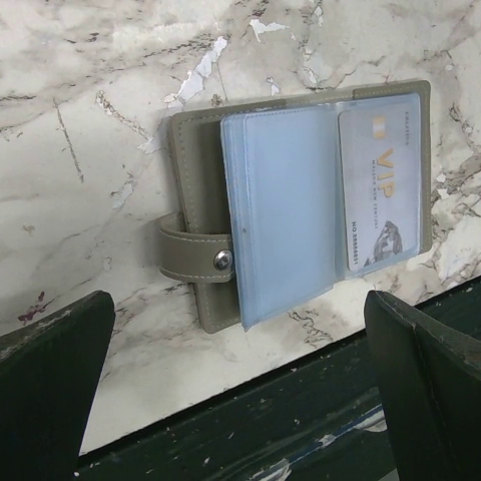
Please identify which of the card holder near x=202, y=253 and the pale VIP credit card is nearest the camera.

the card holder

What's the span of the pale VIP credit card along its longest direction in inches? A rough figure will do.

approximately 4 in

